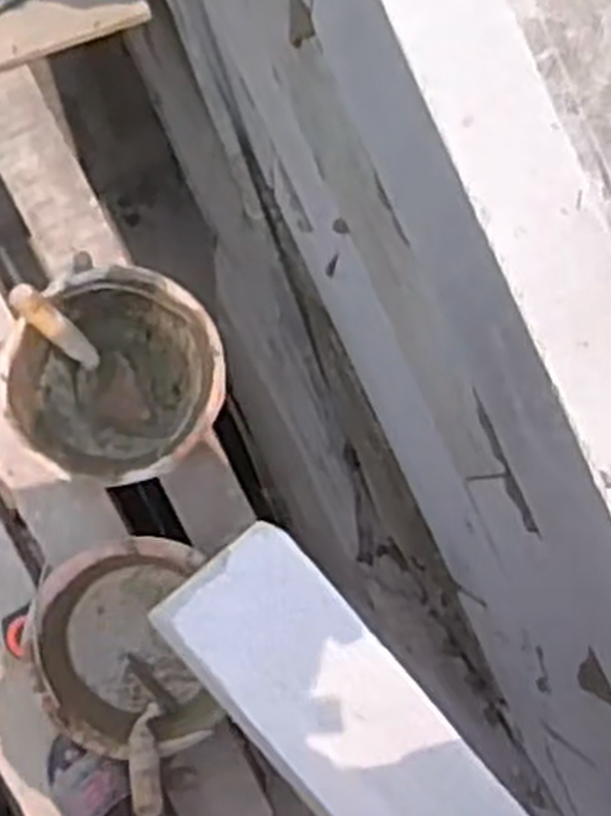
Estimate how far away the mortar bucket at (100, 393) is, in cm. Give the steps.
Edge pixels: (1, 376), (227, 376)
Real span ≈ 27.7 cm
Span in pixels = 227 - 1 = 226 px
Focal length ≈ 1050 px
Distance = focal length × real span / span in pixels = 1050 × 27.7 / 226 = 128.7 cm
